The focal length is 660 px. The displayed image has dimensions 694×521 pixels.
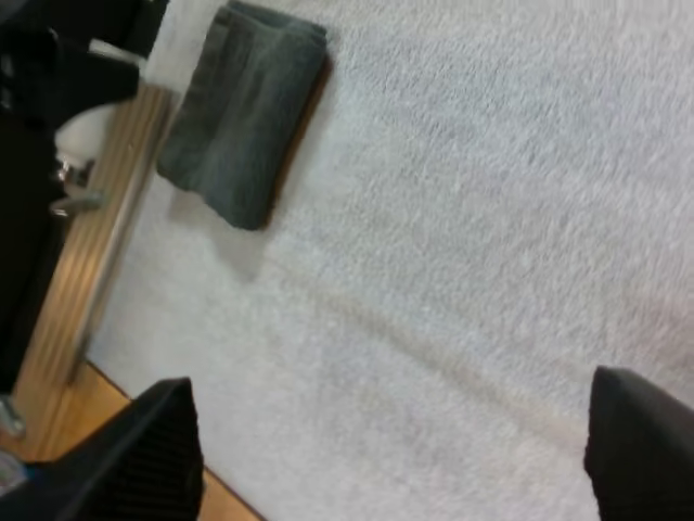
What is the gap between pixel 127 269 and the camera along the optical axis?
1.927 ft

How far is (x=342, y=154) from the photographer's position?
1.467 ft

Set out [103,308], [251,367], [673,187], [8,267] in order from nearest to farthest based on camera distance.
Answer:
[673,187] → [251,367] → [103,308] → [8,267]

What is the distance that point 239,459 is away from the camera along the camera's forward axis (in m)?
0.454

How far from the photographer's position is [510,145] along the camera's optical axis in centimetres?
36.6

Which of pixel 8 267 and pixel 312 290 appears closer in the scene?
pixel 312 290

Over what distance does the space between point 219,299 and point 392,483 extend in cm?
20.1

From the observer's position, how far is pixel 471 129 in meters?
0.385

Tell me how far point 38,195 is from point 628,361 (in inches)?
46.07

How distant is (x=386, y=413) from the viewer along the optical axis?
1.264ft

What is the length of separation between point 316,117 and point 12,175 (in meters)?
0.915

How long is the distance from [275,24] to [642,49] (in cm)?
27.2

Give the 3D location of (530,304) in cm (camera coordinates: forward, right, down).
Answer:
(34.2, 9.1, 1.7)

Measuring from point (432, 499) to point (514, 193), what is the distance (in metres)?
0.171

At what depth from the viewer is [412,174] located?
1.332 feet

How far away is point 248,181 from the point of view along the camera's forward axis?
47.3 centimetres

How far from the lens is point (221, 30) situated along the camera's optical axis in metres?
0.530

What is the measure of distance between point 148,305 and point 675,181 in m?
0.412

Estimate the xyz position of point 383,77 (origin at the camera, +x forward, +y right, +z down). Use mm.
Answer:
(436, 19, -127)

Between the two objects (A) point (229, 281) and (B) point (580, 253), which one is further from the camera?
(A) point (229, 281)

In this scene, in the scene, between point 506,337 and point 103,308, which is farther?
point 103,308

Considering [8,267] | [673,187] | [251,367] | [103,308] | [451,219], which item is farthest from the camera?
[8,267]

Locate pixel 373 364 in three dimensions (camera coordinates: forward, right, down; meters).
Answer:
(0.398, 0.011, 0.056)
